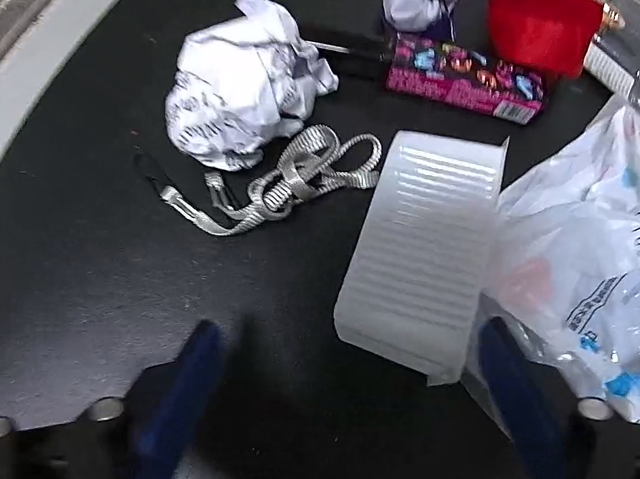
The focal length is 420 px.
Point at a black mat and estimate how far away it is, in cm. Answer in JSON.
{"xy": [90, 256], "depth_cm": 14.4}
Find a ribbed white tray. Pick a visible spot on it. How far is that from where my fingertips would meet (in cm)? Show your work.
Where the fingertips would meet: pixel (345, 329), depth ≈ 13.1 cm
Ribbed white tray: pixel (426, 256), depth ≈ 11.5 cm
Forward = object depth − fingertip depth = 11.5 − 13.1 = -1.6 cm
Right of the fingertips ≈ 2.3 cm
Down from the fingertips ≈ -2.5 cm
Straight-line distance = √(forward² + right² + down²) = √((-1.6)² + 2.3² + (-2.5)²) = 3.8 cm
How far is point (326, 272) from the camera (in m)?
0.156
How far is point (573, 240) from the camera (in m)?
0.115
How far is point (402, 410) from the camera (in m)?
0.141
